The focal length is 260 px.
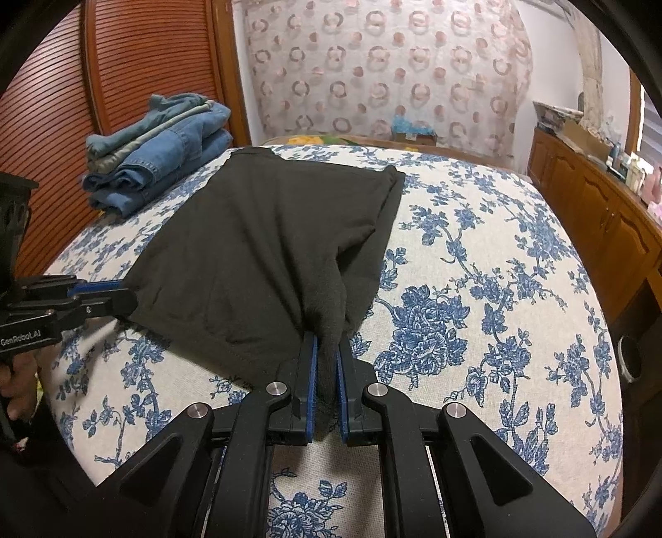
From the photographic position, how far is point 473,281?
15.6 cm

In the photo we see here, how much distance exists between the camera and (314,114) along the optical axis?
1.848 m

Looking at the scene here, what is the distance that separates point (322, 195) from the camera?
0.745 feet

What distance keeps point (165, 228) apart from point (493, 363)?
0.930 ft

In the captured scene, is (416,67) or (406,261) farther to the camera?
(416,67)

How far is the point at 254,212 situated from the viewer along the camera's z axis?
0.691 ft

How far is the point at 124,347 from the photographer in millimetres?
135

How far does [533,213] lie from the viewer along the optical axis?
0.216 meters

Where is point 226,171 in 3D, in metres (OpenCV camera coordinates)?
(-0.119, -0.126, 0.279)

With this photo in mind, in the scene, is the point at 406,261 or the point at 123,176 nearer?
the point at 406,261

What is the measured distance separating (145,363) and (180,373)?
0.102 ft

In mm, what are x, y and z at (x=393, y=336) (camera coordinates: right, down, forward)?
(38, 34, 134)

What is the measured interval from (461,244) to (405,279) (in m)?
0.068

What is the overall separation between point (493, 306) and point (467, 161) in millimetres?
1277

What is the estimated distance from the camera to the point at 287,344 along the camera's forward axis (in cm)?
12.9

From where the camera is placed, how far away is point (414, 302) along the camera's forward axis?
5.88 inches

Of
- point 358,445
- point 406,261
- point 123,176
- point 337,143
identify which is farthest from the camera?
point 337,143
